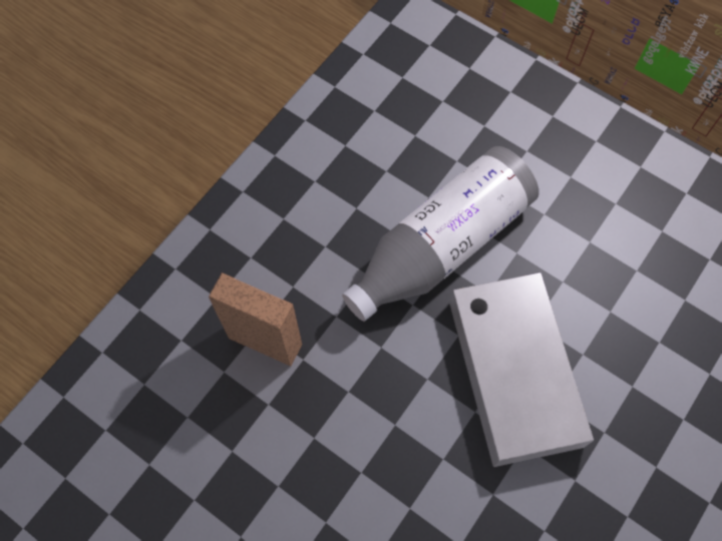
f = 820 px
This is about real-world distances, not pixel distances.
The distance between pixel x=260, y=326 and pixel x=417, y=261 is 14 cm.
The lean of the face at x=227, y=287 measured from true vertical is 90 degrees.
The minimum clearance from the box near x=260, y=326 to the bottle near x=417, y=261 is 5 cm.
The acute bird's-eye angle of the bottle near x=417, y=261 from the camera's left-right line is 42 degrees.
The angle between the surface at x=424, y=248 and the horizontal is 16 degrees.
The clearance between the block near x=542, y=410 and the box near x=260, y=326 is 14 cm.
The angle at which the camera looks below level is 68 degrees.
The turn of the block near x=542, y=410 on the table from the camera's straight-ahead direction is 11 degrees.
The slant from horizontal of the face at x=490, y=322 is 0 degrees.
